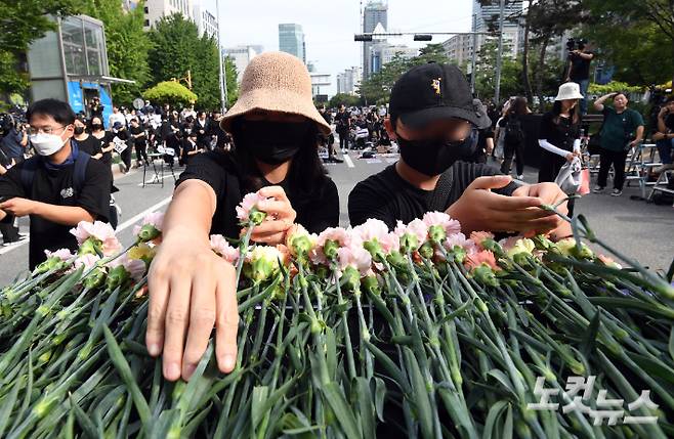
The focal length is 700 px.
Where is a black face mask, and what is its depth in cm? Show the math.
Position in the image: (435, 152)
Endpoints: (402, 157), (474, 148)
Size in pixels = √((474 - 402)² + (157 - 148)²) = 73 px
Actual size ≈ 18.9 cm
Depth = focal length · actual size / size in pixels = 700 · 18.9 / 73 = 181.2 cm
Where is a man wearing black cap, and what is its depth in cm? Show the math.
Position in the image: (440, 164)
Endpoints: (389, 113), (565, 235)
Size in pixels = √((565 - 389)² + (235 - 113)²) = 214 px
Actual size ≈ 53.9 cm
Depth = focal length · actual size / size in pixels = 700 · 53.9 / 214 = 176.3 cm
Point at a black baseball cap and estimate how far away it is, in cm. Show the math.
Position in the image: (434, 97)
Endpoints: (391, 91), (480, 105)
Size in pixels = √((480 - 391)² + (105 - 91)²) = 90 px
Actual size ≈ 22.1 cm
Depth = focal length · actual size / size in pixels = 700 · 22.1 / 90 = 171.9 cm
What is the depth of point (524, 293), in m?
1.153
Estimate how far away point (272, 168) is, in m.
1.808
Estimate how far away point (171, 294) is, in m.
0.997
